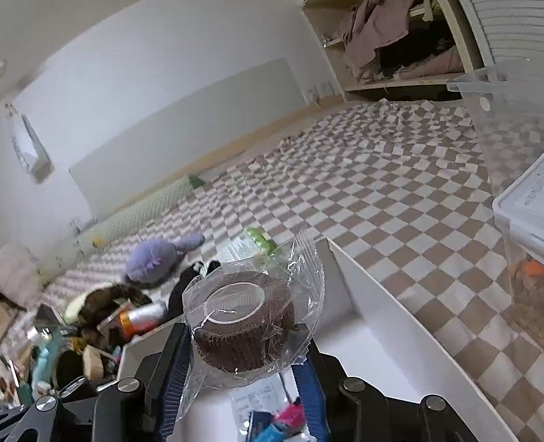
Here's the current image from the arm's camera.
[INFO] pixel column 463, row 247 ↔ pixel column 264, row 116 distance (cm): 115.4
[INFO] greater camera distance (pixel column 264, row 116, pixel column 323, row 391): pixel column 264, row 116
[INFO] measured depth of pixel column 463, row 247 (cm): 33.2
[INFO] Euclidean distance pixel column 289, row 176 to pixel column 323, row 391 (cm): 79.0
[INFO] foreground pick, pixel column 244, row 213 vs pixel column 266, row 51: pixel column 244, row 213
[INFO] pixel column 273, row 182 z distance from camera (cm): 86.2
